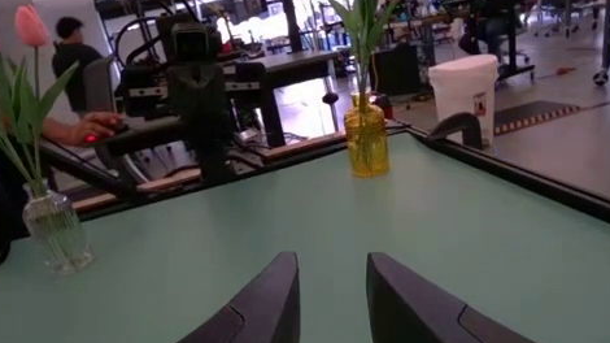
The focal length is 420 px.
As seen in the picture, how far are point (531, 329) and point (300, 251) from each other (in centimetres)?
25.0

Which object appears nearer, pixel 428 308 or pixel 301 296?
pixel 428 308

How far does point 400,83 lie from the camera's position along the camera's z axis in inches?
191.91

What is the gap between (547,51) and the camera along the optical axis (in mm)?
5116

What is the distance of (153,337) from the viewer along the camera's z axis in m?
0.38

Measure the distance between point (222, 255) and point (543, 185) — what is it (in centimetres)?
39.3

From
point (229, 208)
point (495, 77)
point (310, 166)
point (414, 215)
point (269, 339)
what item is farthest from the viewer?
point (495, 77)

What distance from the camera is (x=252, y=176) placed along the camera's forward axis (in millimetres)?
773

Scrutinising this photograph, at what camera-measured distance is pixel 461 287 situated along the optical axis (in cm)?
36.8

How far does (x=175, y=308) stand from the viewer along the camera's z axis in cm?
42.1

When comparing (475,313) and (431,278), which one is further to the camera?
(431,278)

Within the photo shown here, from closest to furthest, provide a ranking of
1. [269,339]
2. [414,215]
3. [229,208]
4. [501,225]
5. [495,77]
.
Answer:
[269,339]
[501,225]
[414,215]
[229,208]
[495,77]

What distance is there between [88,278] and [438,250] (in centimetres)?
42.7

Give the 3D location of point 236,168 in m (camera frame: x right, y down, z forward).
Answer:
(-0.126, -0.005, 0.774)

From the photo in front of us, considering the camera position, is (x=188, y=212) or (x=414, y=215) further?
(x=188, y=212)

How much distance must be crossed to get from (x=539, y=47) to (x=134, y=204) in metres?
5.60

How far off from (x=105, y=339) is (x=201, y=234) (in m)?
0.21

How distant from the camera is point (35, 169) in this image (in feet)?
1.75

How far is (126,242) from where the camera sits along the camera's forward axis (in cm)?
60.7

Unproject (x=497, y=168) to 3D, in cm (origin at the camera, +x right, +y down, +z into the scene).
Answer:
(26.1, -0.4, 57.5)

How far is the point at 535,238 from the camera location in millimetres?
418

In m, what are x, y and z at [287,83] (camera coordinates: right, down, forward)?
(-0.053, -0.256, 1.252)

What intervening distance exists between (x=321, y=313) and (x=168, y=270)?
0.737 ft
